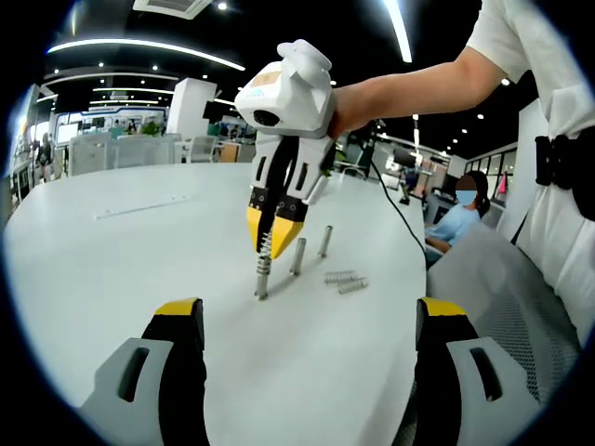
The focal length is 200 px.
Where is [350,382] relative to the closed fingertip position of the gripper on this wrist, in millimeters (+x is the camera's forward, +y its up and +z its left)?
(17, -96, -38)

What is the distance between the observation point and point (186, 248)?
0.272 meters

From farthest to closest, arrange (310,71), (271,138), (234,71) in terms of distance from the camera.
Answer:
(234,71), (271,138), (310,71)

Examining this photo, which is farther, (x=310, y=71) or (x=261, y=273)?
(x=261, y=273)

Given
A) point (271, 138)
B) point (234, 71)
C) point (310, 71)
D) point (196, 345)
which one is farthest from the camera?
point (234, 71)

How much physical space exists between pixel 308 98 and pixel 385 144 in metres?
6.375

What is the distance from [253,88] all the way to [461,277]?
38.9 centimetres

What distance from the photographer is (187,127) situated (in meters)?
4.542

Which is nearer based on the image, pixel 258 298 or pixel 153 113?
pixel 258 298

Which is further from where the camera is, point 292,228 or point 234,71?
point 234,71

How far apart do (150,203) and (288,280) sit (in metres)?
0.398

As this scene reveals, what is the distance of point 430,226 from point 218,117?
4.104m

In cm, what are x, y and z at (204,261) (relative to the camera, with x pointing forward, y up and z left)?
(25.8, -6.5, 14.9)

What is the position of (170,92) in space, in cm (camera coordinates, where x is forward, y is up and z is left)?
(428.5, 407.0, 441.1)

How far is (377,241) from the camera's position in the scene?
478 millimetres

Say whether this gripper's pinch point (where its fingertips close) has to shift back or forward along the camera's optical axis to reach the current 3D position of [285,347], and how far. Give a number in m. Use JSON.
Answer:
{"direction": "forward", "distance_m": 0.048}

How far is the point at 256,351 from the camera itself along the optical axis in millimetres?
151

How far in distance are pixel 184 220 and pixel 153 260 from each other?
149 millimetres

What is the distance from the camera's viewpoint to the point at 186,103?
421.1 cm

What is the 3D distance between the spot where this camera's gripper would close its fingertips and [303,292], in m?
0.143

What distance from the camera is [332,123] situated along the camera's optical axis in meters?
0.181

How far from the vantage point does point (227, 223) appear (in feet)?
1.286

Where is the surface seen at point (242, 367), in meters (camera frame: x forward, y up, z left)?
(0.130, -0.133, 0.057)

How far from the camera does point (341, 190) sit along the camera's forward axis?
104.0 cm

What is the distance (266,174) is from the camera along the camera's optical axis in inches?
7.61

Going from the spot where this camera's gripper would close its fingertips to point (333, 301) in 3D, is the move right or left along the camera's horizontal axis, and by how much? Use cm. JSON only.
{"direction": "right", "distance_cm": 3.3}

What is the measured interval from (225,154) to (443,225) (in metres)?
4.819
